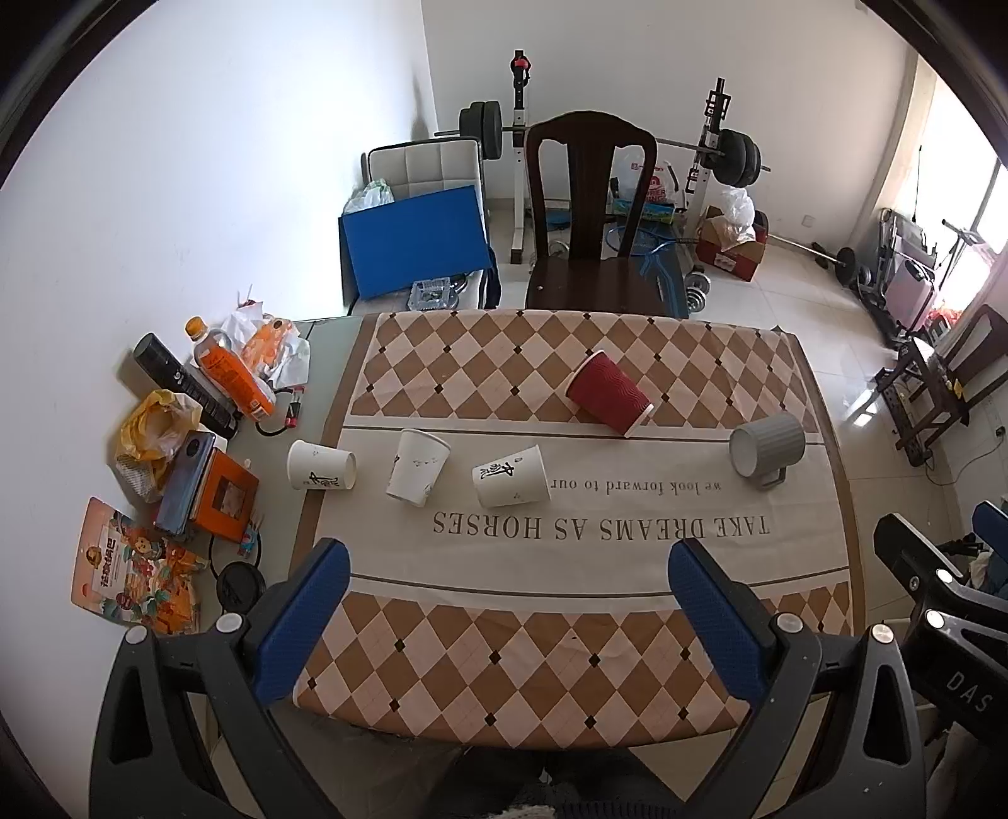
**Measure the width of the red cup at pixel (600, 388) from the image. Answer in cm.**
7.6 cm

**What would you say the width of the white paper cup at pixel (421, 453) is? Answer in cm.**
6.2 cm

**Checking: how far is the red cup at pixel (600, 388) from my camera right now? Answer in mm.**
526 mm

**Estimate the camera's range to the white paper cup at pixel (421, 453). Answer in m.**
0.495 m

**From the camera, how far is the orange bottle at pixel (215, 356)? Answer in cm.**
45.6 cm

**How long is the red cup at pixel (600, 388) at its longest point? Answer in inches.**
4.4 in

